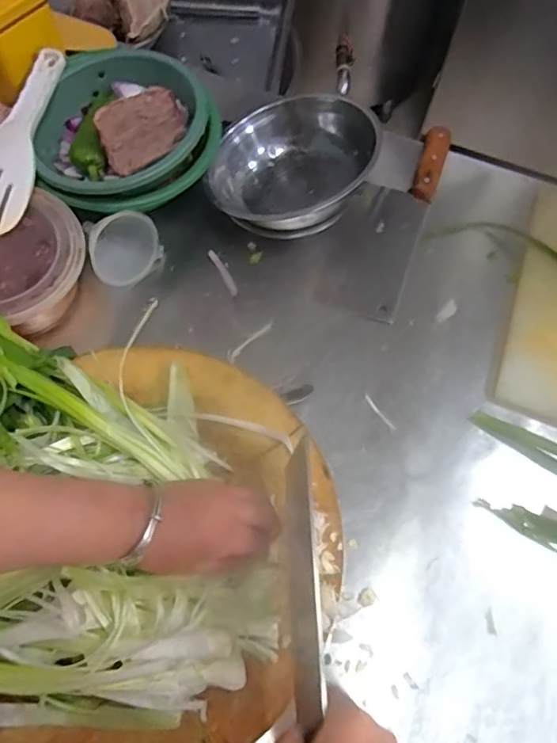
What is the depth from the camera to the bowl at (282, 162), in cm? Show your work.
Opposite edges: (211, 162), (375, 162)
Real span across the line of sight ≈ 19.1 cm
Span in pixels = 375 - 211 = 164 px
Focal length ≈ 550 px
Distance = focal length · real span / span in pixels = 550 · 19.1 / 164 = 64.1 cm
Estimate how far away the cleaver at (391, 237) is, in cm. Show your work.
Opposite edges: (435, 127), (370, 320)
Real span across the line of sight ≈ 25.6 cm
Span in pixels = √((435 - 370)² + (320 - 127)²) = 204 px
Distance = focal length · real span / span in pixels = 550 · 25.6 / 204 = 69.0 cm
